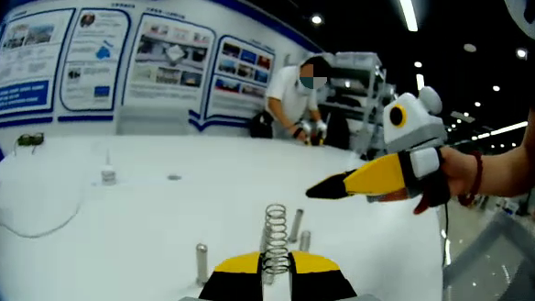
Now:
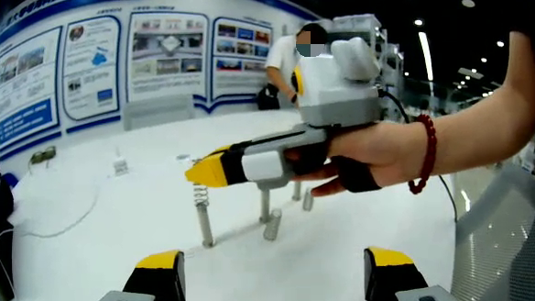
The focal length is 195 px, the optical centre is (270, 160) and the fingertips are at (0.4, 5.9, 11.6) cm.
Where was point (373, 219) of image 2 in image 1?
[364, 264]
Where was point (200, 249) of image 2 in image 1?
[192, 286]
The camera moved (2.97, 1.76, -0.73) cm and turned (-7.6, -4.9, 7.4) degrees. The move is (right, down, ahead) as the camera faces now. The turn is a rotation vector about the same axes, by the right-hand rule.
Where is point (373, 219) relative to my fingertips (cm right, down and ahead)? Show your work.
In image 1: (364, 264)
Lens distortion: too large to triangulate
Depth by eye ≈ 26.4 cm
Right of the camera ≈ 16.0 cm
Down from the camera ≈ 9.2 cm
From the fingertips = (right, down, depth) - fingertips = (16.0, 9.2, 26.4) - (0.4, 5.9, 11.6) = (15.6, 3.3, 14.8) cm
Between the fingers? no
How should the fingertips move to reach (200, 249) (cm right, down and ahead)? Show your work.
In image 1: (192, 286)
Lens distortion: too large to triangulate
Depth by eye ≈ 20.7 cm
Right of the camera ≈ -8.5 cm
Down from the camera ≈ 10.6 cm
From the fingertips = (right, down, depth) - fingertips = (-8.5, 10.6, 20.7) - (0.4, 5.9, 11.6) = (-8.9, 4.7, 9.1) cm
Between the fingers? no
